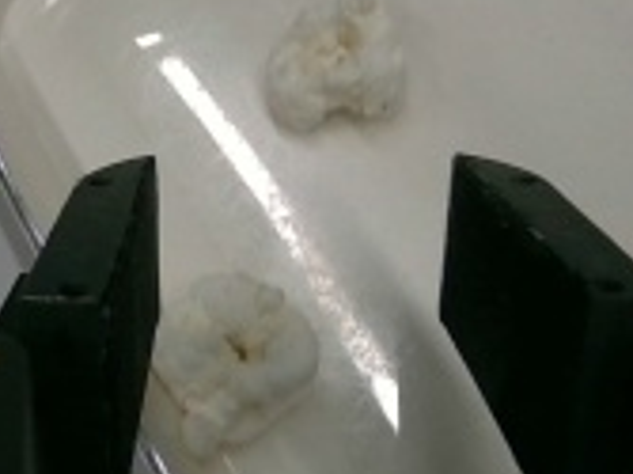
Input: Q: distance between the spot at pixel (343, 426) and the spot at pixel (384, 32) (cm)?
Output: roughly 6.4 cm
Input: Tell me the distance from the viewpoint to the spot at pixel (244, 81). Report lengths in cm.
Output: 14.8 cm, roughly.
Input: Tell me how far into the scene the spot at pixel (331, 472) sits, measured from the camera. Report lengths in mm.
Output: The spot at pixel (331, 472) sits about 121 mm away.
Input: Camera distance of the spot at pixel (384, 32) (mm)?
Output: Depth: 138 mm.
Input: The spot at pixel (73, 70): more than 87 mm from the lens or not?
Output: Yes.
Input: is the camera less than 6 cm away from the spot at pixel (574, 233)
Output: No.
